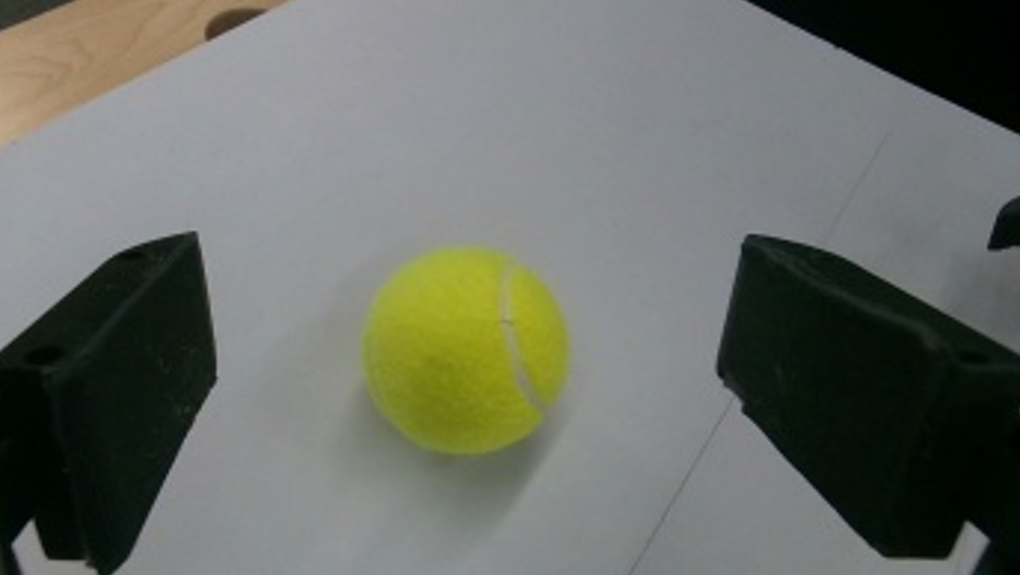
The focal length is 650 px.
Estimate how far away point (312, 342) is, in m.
0.242
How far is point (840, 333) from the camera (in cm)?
7.9
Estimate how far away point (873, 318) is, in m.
0.074
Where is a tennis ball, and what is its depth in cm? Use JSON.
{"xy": [467, 354], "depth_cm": 18.0}
